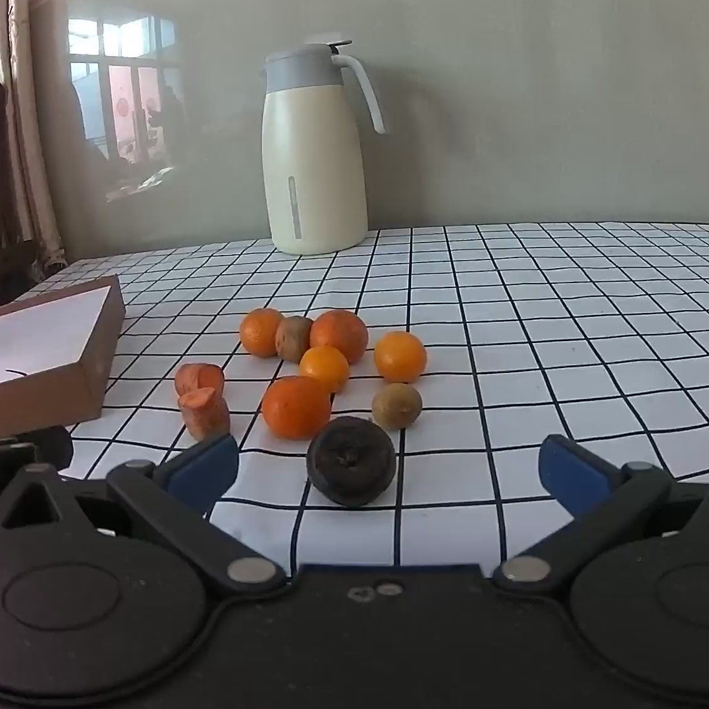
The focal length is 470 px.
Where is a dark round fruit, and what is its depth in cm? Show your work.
Location: (350, 469)
Edge pixels: (322, 494), (382, 429)
Size in the image = sqrt((382 - 322)^2 + (494 - 429)^2) = 88 px
Actual size: about 4.3 cm
Depth = focal length * actual size / size in the image = 470 * 4.3 / 88 = 23.0 cm
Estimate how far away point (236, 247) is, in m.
0.661
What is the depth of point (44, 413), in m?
0.265
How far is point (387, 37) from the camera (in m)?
0.584
